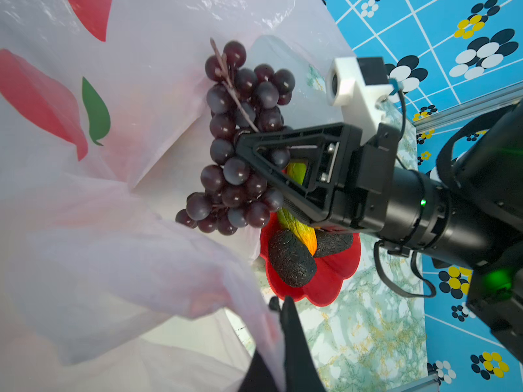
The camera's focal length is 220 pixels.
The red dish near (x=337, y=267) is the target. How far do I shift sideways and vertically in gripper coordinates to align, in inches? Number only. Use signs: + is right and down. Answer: (4, 8)
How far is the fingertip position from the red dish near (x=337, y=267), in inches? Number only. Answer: 13
